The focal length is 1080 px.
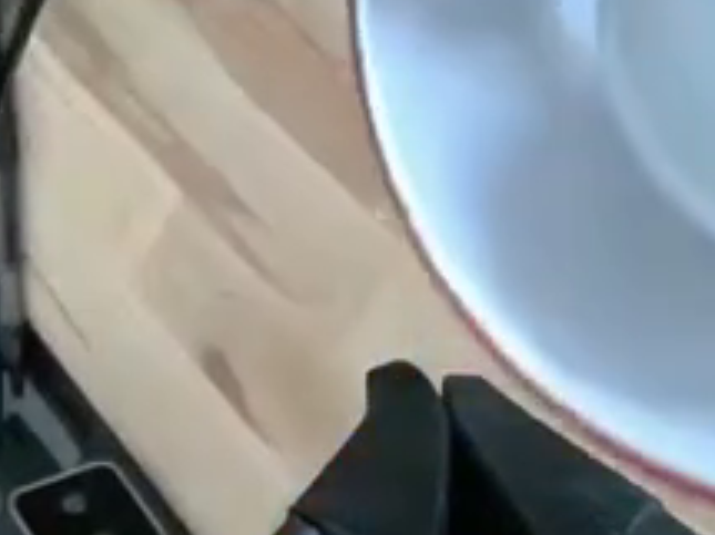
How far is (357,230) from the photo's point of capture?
0.313 m

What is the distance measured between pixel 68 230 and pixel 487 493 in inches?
13.41

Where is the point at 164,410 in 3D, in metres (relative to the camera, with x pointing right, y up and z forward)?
(-0.067, -0.049, 0.376)

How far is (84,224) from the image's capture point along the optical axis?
1.290 feet

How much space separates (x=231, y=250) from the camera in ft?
1.136

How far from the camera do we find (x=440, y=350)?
0.299 meters

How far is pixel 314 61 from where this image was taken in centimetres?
31.7

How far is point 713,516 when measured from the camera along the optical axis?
253 mm

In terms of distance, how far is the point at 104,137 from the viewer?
38.1 cm

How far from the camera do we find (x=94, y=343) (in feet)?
1.303

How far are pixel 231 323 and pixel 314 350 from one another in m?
0.036

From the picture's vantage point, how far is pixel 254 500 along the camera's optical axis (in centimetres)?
35.1

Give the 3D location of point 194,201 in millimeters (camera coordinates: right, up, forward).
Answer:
(-53, 22, 355)

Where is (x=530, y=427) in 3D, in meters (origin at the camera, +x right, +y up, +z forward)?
(0.015, -0.013, 0.092)
